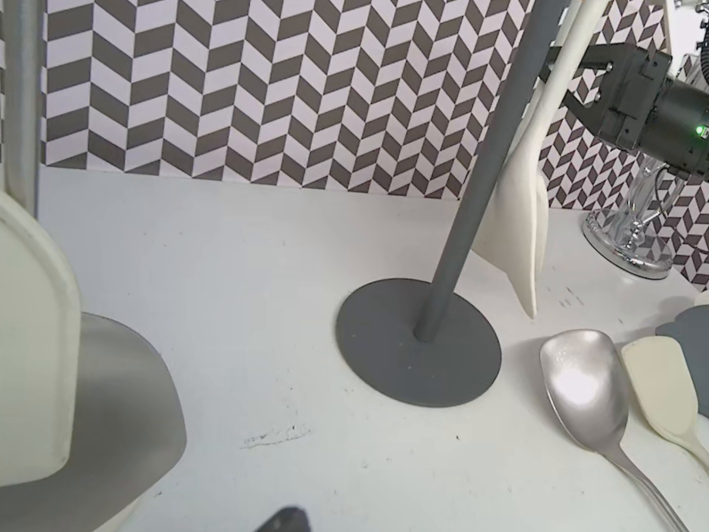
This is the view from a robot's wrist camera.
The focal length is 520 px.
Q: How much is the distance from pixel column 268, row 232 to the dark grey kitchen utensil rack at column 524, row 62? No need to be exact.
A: I'd say 29 centimetres.
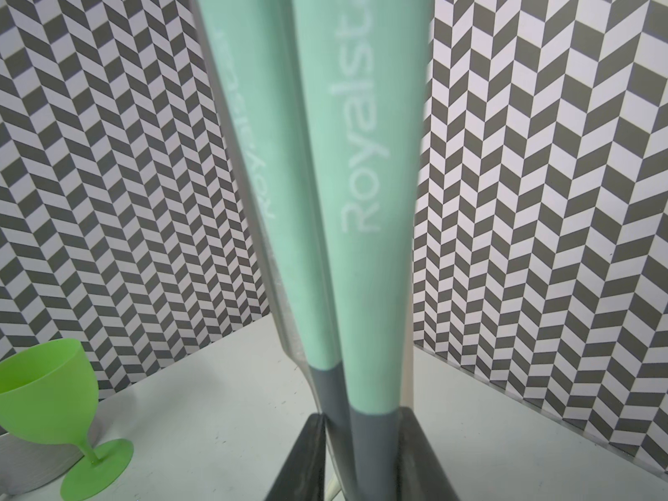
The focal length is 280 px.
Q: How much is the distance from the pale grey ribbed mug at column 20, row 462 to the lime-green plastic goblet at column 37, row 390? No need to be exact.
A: I'd say 13 centimetres.
